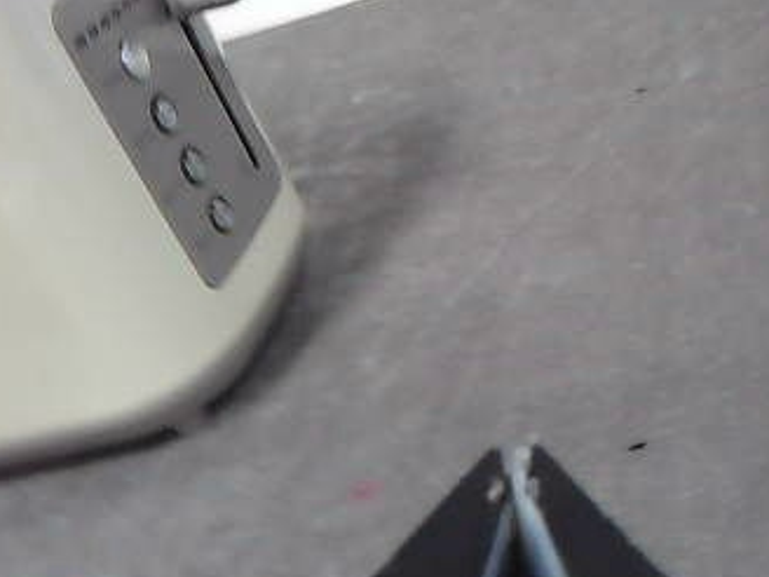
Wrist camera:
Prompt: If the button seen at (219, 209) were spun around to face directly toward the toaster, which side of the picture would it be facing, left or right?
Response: Left.

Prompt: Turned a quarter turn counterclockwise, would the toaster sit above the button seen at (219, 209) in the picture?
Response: No.

